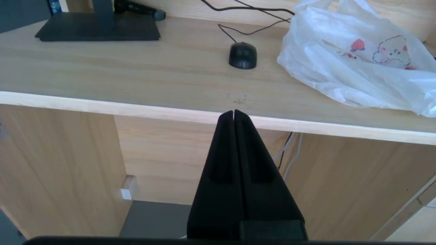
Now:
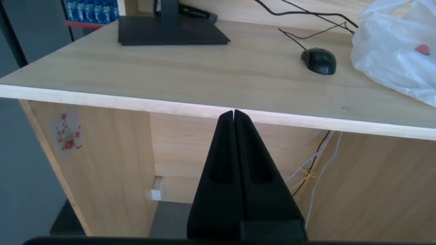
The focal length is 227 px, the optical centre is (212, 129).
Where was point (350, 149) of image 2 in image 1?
[311, 147]
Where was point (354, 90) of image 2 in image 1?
[264, 84]
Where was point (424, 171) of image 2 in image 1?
[364, 168]
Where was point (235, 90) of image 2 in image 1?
[132, 84]
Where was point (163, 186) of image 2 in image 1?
[135, 185]
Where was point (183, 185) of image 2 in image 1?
[156, 183]
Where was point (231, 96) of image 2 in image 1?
[123, 91]
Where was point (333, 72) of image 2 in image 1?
[253, 66]
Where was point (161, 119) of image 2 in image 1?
[125, 117]
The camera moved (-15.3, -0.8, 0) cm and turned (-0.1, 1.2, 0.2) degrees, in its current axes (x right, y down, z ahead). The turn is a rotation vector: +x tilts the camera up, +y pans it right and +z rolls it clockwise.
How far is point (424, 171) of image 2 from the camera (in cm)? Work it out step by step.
Match in image 1: (364, 168)
Lens distortion: too large to triangulate
Depth ~ 50.8 cm
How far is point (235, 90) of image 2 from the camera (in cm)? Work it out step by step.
Match in image 1: (132, 84)
Lens distortion: small
Corrected for the turn = (132, 84) rotated by (0.1, -1.2, -0.2) degrees = (126, 84)
Parallax in x = 126 - 235 = -109 px
Pixels from centre = 126 - 212 = -86 px
Depth = (focal length * move right - pixels from centre * move ahead) / parallax = (227 * (-15.3) - (-86) * 0) / (-109) = (-3473.1 - 0) / (-109) = -3473.1 / (-109) = 31.9 cm
